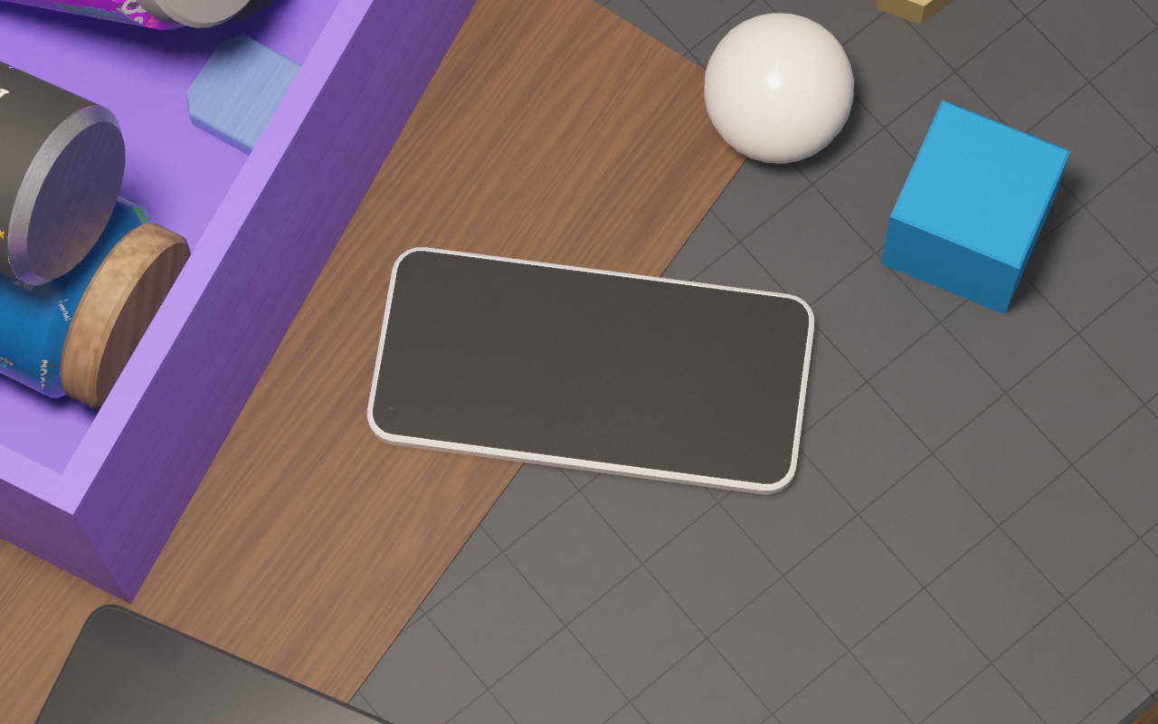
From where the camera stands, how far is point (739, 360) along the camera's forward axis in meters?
1.139

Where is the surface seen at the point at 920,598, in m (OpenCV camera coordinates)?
(0.126, 0.087, 1.119)

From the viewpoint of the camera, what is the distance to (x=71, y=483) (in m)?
1.013

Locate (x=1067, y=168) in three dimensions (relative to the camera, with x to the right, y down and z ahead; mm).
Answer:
(188, -74, 1172)

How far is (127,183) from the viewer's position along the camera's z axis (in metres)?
1.174

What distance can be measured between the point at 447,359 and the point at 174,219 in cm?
12.2

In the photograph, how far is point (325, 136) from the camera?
3.566ft

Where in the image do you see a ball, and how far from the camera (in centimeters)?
[778,88], 112.5 centimeters

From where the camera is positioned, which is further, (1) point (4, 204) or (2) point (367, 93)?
(2) point (367, 93)

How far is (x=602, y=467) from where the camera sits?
1.128 metres

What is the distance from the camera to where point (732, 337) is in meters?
1.142

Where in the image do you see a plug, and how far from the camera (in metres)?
[240,91], 1.170 metres

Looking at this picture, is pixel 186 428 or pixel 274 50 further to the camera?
pixel 274 50

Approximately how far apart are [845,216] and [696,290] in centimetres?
6.8

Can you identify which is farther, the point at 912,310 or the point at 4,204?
the point at 912,310

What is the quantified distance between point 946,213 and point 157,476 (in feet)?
0.988

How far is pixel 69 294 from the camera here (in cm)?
108.0

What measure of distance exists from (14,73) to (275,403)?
0.577 ft

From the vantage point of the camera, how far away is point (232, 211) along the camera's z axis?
104.3cm
